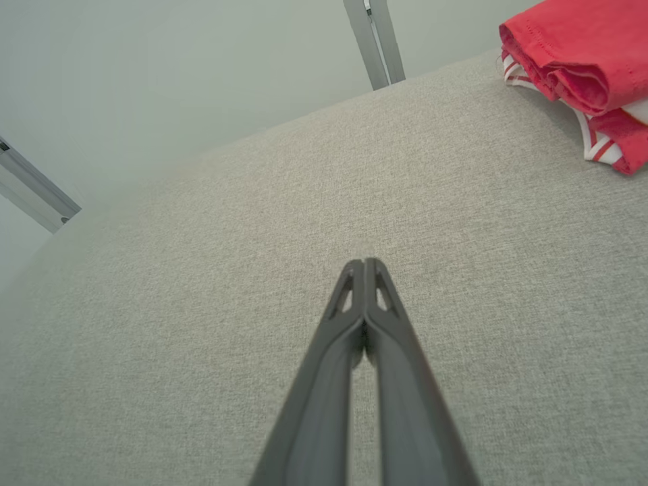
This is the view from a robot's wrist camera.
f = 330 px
the surface at column 558, row 303 z-depth: 16.0 centimetres
the surface at column 260, row 239 range from camera: 29.1 centimetres
the surface at column 588, row 244 camera distance: 17.0 centimetres
viewer distance to the surface at column 379, row 171: 28.3 centimetres
